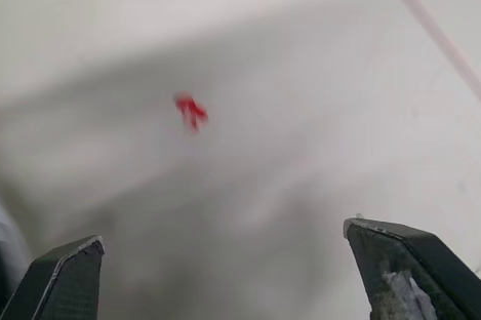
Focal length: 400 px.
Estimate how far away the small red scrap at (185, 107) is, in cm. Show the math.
Actual size ≈ 1.6 cm
Edge pixels: (175, 97), (202, 124)
Apparent size = √((202 - 175)² + (124 - 97)²) = 38 px
Depth = focal length × actual size / apparent size = 400 × 1.6 / 38 = 16.8 cm
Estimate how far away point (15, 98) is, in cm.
14.9
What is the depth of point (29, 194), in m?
0.139
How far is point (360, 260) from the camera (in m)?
0.098
